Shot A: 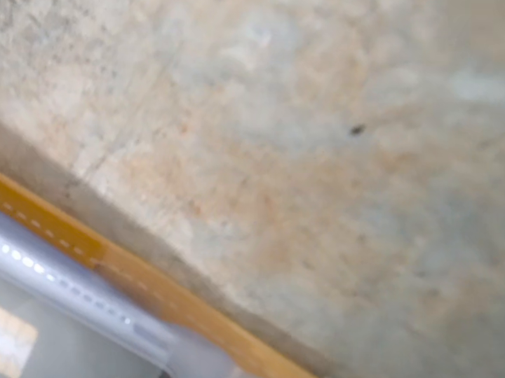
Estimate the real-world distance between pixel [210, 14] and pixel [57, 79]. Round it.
1 in
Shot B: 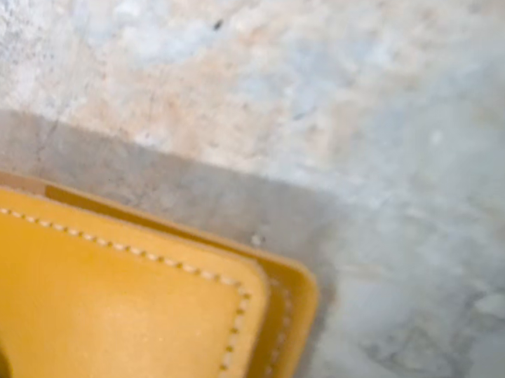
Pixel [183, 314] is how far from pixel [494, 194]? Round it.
2 in
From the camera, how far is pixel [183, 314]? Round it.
3 in
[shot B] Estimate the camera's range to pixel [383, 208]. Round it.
3 in
